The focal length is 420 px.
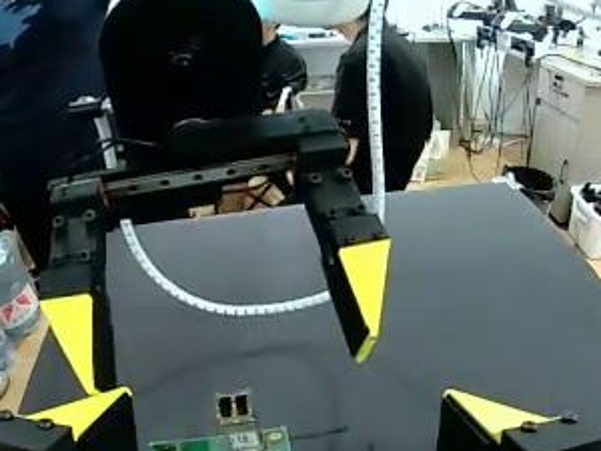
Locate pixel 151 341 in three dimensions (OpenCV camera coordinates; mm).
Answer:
(-160, 124, 421)

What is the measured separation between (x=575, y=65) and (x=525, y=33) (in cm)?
29.7

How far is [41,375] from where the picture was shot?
0.378 m

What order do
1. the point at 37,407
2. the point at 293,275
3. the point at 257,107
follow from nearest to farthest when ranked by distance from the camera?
1. the point at 257,107
2. the point at 37,407
3. the point at 293,275

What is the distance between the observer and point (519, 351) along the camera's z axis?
1.200ft

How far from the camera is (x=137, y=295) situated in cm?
48.6

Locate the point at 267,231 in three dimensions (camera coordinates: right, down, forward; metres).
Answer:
(-0.045, 0.008, 0.579)

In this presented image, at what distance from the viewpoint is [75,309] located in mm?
133

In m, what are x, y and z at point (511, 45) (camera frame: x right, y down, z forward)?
(1.101, -0.943, 1.853)

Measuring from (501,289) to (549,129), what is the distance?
1.704 m

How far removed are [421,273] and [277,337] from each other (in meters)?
0.186

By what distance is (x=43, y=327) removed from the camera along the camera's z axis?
1498mm

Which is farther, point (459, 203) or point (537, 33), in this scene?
point (537, 33)

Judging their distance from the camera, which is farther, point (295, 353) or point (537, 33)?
point (537, 33)

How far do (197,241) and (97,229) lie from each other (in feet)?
1.390

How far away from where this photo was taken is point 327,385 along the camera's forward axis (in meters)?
0.362

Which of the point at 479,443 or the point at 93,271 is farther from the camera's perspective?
the point at 93,271

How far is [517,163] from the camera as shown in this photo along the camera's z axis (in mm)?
2239

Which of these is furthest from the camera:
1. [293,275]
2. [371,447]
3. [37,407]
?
[293,275]

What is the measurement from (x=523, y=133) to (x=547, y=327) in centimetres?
214.0

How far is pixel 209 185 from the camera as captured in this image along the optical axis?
18.7 centimetres

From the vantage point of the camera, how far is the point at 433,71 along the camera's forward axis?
242.4 centimetres

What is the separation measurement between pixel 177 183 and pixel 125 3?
82mm
